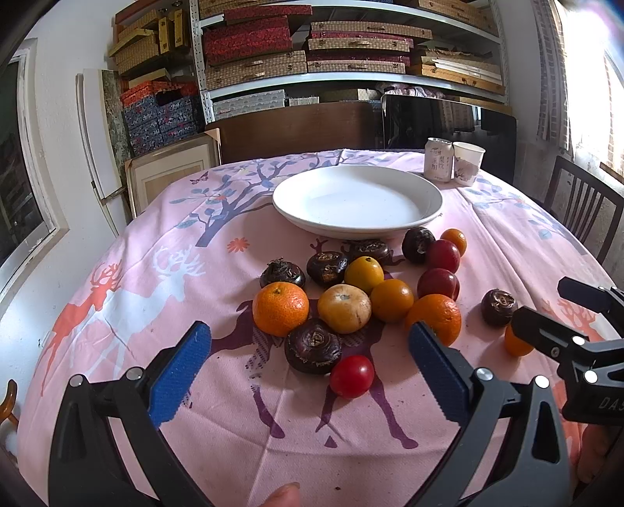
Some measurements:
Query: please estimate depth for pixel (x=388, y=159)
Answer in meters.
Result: Around 0.570 meters
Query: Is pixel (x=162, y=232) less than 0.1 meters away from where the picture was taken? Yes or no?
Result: No
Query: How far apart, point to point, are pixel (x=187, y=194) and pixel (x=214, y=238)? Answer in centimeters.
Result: Around 25.4 centimeters
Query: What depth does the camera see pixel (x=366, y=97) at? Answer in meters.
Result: Around 1.090 meters
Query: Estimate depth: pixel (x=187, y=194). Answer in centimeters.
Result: Around 50.3 centimeters
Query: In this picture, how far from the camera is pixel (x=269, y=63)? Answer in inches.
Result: Around 35.6 inches
